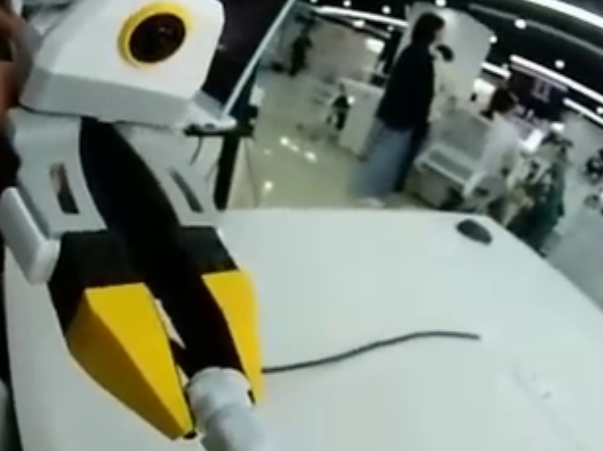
Q1. What's the distance from my viewpoint to the surface at (521, 404), in meters?
A1. Approximately 0.45 m.

Q2. Which of the surface at (342, 102) or the surface at (262, 187) is the shorter distance from the camera?
A2. The surface at (262, 187) is nearer the lens.

Q3. Give the depth of the surface at (148, 91) relative to the camera. (in meters)
A3. 0.14 m from the camera.

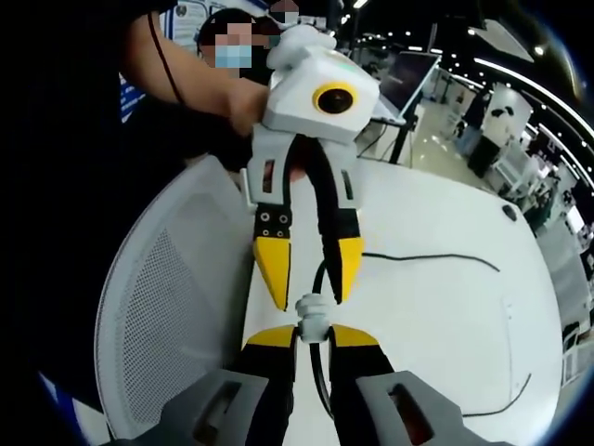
Q4. What's the distance from my viewpoint to the gland at (314, 313), in meters?
A4. Approximately 0.12 m.

Q5. Which of the surface at (308, 222) or the surface at (213, 203) is the shorter distance from the camera?
A5. The surface at (213, 203) is nearer the lens.

Q6. Give the depth of the surface at (388, 237) relative to the camera. (in meters)
A6. 0.37 m from the camera.

